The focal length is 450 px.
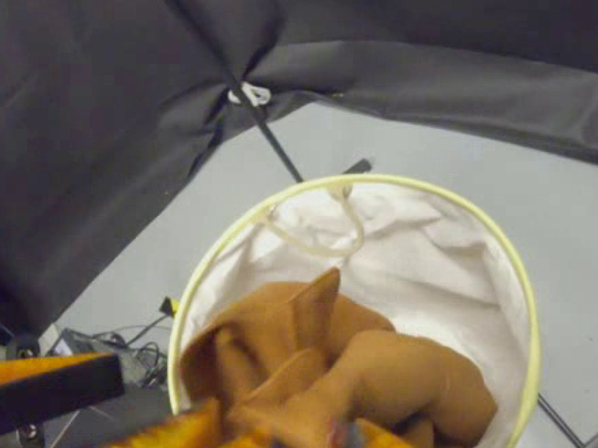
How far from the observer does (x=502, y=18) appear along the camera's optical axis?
63.2 centimetres

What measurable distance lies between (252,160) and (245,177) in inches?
2.03

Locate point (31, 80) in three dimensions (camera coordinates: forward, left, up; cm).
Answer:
(91.5, 68.6, 43.4)

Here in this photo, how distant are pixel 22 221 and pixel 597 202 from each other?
4.385 ft

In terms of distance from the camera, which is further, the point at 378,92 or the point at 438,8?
the point at 378,92

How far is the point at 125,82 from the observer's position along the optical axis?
979mm

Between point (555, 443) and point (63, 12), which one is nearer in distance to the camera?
point (555, 443)

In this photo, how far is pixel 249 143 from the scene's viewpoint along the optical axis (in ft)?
3.518

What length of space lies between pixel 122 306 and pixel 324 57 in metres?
0.824

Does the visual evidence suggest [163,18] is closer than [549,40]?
No

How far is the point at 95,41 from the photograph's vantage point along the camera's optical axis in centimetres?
84.9

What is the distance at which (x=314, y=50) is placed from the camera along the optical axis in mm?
929

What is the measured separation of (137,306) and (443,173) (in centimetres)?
76.6

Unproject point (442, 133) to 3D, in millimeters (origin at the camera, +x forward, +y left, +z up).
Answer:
(847, -293, 215)

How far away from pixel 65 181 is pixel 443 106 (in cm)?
98.1

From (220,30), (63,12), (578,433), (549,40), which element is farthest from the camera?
(220,30)

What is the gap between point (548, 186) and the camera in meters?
0.687

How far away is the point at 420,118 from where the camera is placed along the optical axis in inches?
34.37

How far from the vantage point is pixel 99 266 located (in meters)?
1.153

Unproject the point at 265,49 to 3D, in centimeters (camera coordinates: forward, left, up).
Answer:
(97.4, 8.2, 48.0)

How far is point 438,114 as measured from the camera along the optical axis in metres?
0.845

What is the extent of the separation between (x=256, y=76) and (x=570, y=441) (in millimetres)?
1069

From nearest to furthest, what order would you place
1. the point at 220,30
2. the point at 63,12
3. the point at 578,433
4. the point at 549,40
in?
1. the point at 578,433
2. the point at 549,40
3. the point at 63,12
4. the point at 220,30
